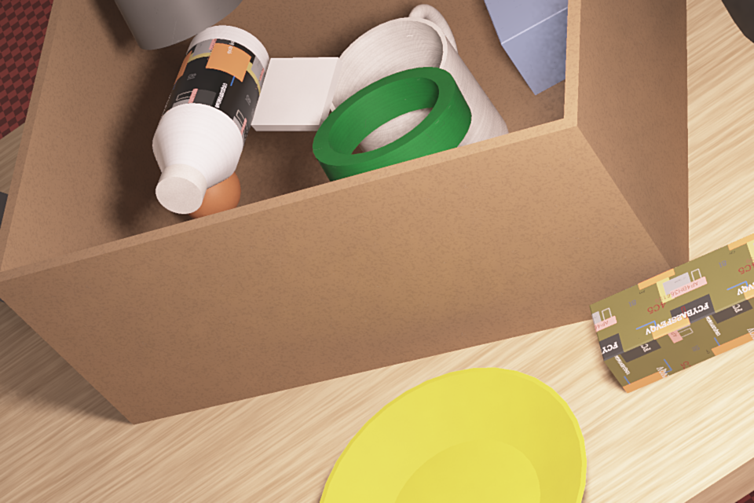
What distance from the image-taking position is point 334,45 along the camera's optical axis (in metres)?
1.593

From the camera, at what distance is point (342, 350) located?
1389mm

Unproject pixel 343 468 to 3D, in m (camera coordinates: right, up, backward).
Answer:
(-0.020, -0.132, -1.334)

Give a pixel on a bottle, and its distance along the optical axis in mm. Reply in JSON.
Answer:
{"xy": [208, 115], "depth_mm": 1384}

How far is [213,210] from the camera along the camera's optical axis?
60.09 inches

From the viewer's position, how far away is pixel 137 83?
1.574 metres

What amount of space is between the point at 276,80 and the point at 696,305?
342 millimetres

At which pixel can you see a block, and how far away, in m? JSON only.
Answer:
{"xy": [533, 38], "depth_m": 1.439}

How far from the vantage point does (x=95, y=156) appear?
1.498 m

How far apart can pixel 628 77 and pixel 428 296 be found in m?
0.180

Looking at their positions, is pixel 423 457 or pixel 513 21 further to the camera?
pixel 513 21

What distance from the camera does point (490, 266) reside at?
1.306m

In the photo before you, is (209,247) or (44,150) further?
(44,150)

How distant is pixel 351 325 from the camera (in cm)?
136.6

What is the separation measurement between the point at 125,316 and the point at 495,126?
0.276 m

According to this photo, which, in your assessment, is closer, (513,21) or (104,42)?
(513,21)

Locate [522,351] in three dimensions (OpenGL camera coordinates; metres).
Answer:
(0.090, -0.062, -1.352)

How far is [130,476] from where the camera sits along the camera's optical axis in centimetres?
145.1
